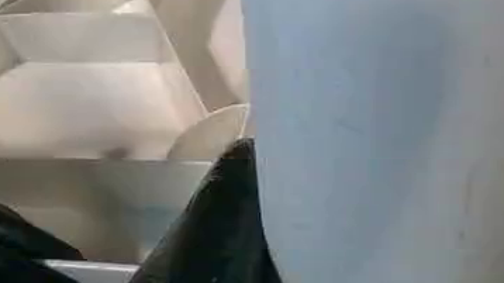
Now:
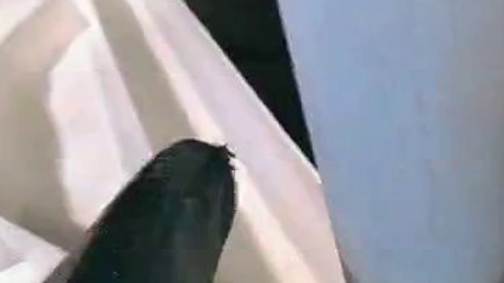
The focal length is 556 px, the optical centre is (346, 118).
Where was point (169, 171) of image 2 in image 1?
on the gripper
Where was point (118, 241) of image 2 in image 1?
on the gripper
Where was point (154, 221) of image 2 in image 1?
on the gripper
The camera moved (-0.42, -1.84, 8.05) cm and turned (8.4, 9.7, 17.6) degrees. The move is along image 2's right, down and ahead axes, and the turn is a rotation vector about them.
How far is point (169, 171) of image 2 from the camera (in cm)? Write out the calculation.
In image 1: it moves with the camera, so can't triangulate
Depth by eye ≈ 8.4 cm
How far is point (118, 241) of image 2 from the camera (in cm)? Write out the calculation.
In image 1: it moves with the camera, so can't triangulate
Depth by eye ≈ 7.0 cm
